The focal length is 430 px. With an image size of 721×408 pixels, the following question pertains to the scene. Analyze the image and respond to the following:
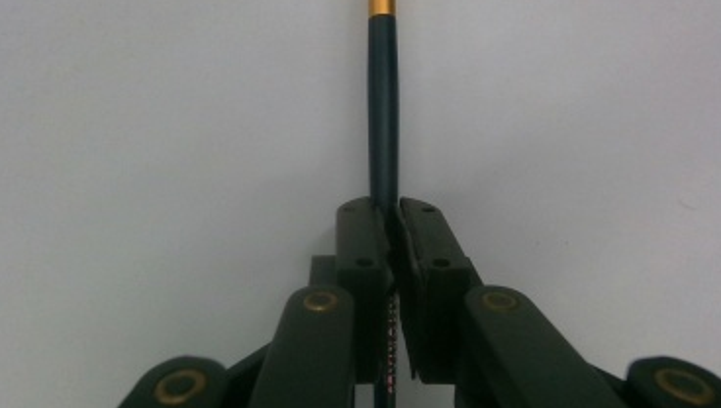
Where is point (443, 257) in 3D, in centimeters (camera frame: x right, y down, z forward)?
(1.5, 1.0, 7.8)

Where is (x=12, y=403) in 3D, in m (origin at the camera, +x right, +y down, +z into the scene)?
(-0.091, 0.052, 0.106)

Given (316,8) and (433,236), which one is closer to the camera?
(433,236)

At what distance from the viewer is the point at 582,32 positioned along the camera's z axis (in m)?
0.140

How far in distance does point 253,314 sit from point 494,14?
118mm

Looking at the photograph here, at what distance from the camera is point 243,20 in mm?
123

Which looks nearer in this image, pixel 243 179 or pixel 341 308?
pixel 341 308

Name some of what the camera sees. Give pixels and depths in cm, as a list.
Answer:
- dark pencil (383, 110): 9.4 cm

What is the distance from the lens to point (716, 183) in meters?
0.145

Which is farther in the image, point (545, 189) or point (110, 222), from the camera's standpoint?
point (545, 189)

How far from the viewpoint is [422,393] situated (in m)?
0.122

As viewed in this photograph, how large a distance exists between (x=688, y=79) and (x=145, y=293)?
0.604 ft

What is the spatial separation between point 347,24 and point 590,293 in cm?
11.2

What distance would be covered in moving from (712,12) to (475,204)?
0.354ft

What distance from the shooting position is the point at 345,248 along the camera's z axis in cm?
8.0

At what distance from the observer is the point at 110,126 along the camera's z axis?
0.376ft

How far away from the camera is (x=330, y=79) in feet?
0.413

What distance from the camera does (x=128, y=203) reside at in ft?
0.375
